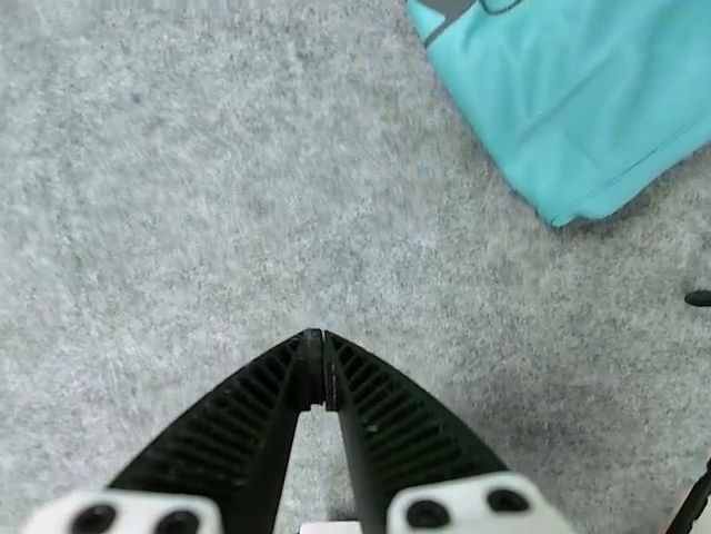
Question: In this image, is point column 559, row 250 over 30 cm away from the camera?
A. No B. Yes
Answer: A

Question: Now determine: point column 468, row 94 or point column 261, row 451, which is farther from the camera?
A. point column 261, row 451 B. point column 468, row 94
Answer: B

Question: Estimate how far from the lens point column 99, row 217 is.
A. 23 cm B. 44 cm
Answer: A

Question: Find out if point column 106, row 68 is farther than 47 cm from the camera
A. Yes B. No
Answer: B

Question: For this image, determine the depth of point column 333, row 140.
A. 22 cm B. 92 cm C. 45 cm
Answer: A

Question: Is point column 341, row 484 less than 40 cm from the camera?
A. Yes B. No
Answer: A

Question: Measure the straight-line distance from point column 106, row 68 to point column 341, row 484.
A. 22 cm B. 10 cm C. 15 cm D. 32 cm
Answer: A

